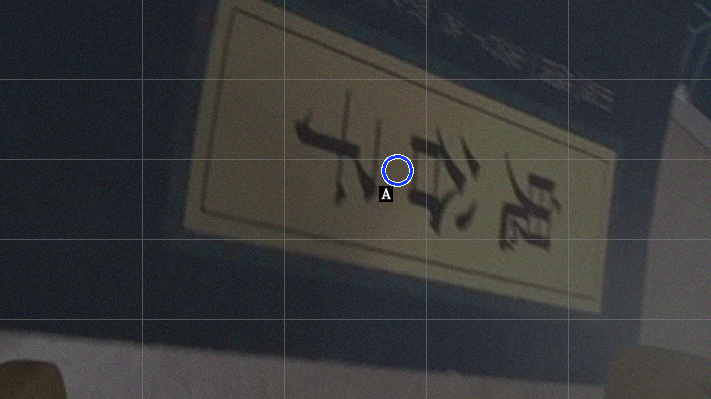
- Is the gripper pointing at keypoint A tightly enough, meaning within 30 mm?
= yes
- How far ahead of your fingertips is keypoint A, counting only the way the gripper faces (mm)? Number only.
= 37
